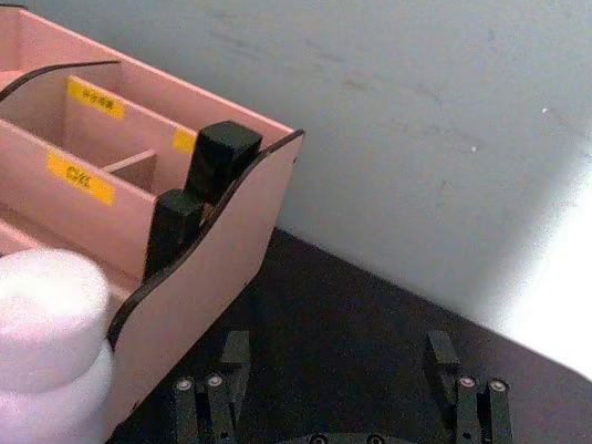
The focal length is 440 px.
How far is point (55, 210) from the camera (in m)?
0.275
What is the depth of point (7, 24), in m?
0.364
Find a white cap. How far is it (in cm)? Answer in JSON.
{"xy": [38, 301], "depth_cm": 11.7}
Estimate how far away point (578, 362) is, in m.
0.432
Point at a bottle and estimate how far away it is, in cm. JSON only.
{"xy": [38, 351], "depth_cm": 11.4}
